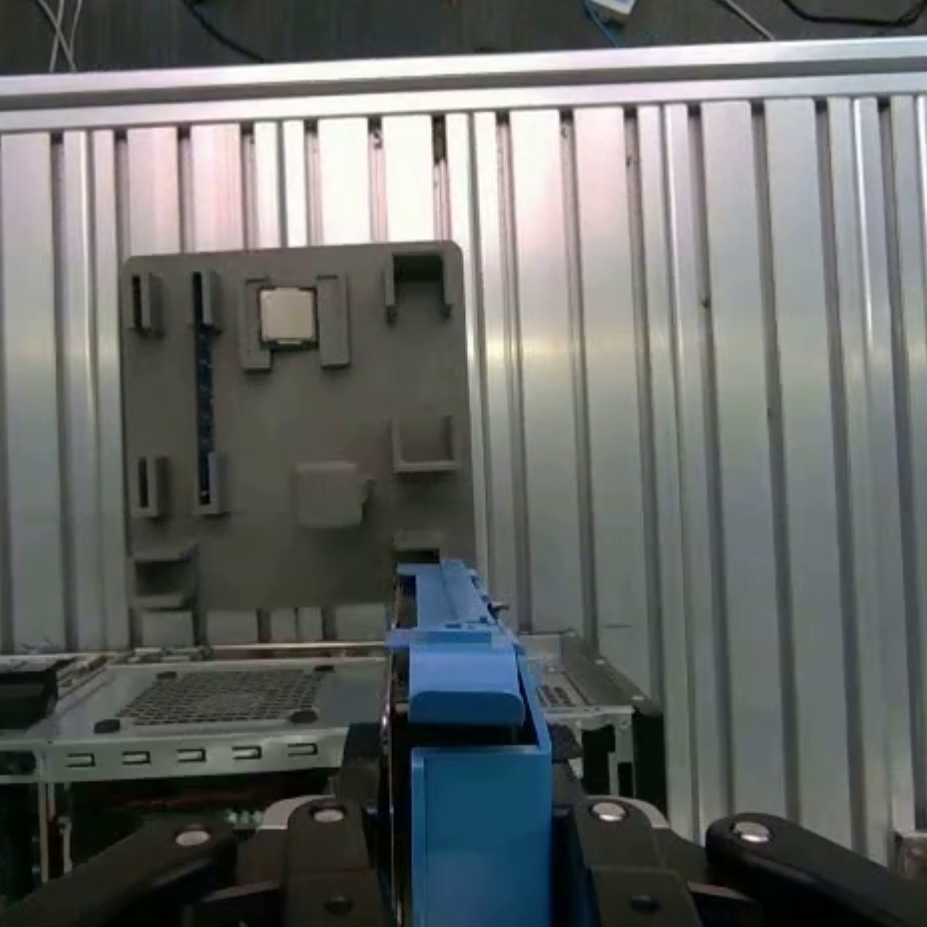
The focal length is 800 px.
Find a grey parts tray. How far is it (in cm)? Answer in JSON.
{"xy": [298, 398], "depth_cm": 48.0}
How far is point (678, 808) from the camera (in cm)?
48.4
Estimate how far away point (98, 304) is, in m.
0.492
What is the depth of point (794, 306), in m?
0.490
